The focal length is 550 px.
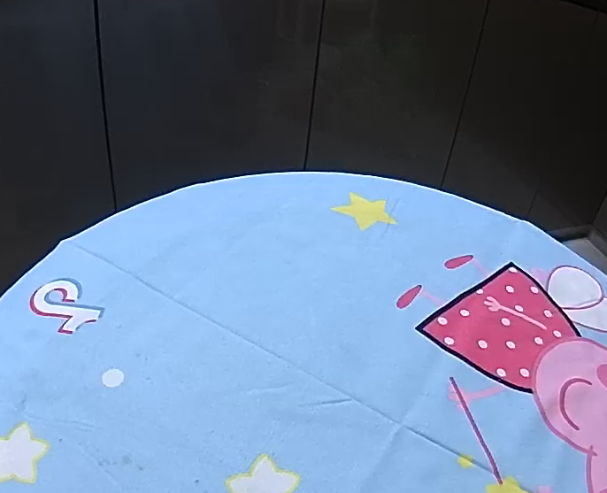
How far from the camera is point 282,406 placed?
296 mm

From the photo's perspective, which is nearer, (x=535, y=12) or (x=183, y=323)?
(x=183, y=323)

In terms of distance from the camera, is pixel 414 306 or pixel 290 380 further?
pixel 414 306

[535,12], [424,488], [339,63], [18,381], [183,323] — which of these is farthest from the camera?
[535,12]

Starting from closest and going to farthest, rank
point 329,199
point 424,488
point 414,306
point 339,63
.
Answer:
point 424,488 < point 414,306 < point 329,199 < point 339,63

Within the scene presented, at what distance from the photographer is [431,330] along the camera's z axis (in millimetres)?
358

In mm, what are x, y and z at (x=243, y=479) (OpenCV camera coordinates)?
(-30, 117, 257)

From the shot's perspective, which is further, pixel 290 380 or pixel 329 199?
pixel 329 199

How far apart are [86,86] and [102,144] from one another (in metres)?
0.10

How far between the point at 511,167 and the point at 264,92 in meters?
0.67

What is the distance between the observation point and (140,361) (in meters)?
0.31

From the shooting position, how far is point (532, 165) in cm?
126.2

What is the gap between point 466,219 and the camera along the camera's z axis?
472 millimetres

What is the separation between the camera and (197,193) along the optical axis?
0.46 meters

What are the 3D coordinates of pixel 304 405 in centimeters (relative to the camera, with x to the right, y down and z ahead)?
(0.1, 9.0, 29.9)

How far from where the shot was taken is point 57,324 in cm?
32.7

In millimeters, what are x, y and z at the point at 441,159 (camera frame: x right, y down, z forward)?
(287, -191, 1119)

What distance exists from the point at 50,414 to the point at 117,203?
2.072ft

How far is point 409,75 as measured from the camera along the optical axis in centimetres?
95.7

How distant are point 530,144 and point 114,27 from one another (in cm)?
94.5

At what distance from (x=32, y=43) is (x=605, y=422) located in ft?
2.53

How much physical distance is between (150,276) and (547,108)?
3.581 ft

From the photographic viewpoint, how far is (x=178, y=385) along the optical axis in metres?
0.30
